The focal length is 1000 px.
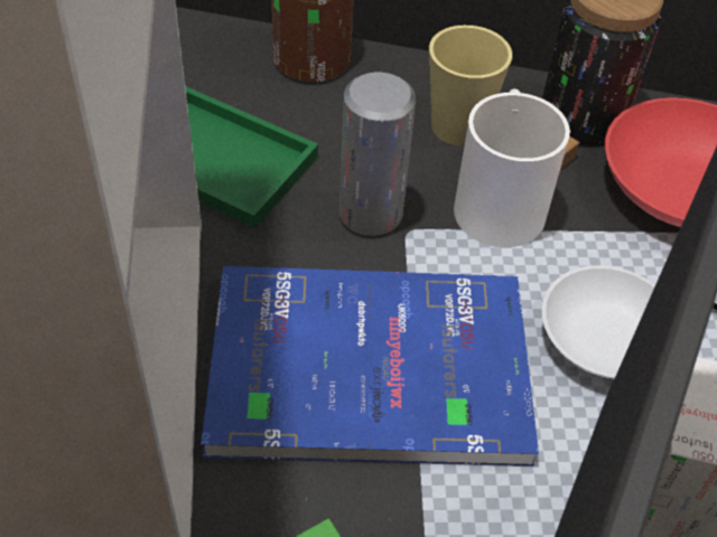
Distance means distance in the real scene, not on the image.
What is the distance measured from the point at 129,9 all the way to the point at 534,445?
1.264 ft

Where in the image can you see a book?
[370,368]

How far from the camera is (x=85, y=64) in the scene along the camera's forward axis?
0.490 meters

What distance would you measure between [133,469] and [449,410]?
264 mm

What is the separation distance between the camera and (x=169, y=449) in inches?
26.74

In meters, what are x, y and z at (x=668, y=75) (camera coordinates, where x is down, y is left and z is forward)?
(-0.246, -0.394, 1.264)

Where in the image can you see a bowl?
(595, 316)

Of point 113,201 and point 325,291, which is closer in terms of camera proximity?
point 113,201

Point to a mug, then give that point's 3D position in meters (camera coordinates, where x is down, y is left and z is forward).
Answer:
(505, 184), at (-0.065, -0.113, 0.761)

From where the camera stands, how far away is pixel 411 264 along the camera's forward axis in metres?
0.801

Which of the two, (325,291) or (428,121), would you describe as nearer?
(325,291)

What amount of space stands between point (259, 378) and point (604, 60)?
38.9 cm

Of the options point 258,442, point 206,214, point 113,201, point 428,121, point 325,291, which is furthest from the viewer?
point 428,121

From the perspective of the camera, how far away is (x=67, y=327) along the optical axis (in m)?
0.402

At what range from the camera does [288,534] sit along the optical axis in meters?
0.650

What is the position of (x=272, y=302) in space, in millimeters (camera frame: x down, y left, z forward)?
(26, 64, 747)

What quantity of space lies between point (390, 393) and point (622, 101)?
35.0 cm

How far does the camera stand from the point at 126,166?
447mm

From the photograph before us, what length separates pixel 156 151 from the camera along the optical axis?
742 mm

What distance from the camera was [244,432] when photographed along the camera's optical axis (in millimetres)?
676
